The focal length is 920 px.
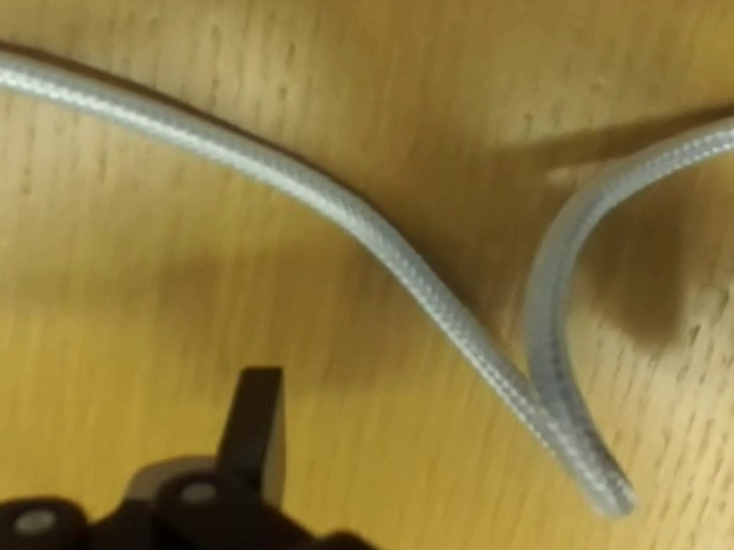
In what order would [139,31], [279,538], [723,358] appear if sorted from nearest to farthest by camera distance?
[279,538] → [139,31] → [723,358]

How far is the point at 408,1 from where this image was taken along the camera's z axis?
0.532 feet

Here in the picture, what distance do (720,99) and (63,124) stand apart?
0.12 m

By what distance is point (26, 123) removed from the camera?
0.543ft

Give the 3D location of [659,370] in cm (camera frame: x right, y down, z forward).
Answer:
(5.9, 1.9, 18.7)

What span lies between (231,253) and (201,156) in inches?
0.75

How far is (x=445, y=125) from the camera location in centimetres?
16.9

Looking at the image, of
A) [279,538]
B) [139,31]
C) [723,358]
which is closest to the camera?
[279,538]

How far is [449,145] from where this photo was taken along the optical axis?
0.17m

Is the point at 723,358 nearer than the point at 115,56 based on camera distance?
No

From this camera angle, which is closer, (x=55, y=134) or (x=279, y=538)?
(x=279, y=538)

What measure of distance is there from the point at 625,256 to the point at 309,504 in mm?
82

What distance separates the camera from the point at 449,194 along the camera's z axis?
17.3cm

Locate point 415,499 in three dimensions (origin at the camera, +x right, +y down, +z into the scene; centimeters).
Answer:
(1.0, 4.7, 19.3)

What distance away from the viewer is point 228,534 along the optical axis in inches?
4.15

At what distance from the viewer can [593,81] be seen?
6.62 inches

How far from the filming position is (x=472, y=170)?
172 mm

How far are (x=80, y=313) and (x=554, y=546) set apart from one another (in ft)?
0.36

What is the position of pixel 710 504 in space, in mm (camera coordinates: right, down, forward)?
(74, 49, 197)

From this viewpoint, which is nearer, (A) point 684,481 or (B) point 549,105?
(B) point 549,105

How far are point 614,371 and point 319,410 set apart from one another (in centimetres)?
6.0

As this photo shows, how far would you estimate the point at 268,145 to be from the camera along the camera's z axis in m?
0.17

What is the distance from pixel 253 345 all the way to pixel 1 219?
5.3 centimetres
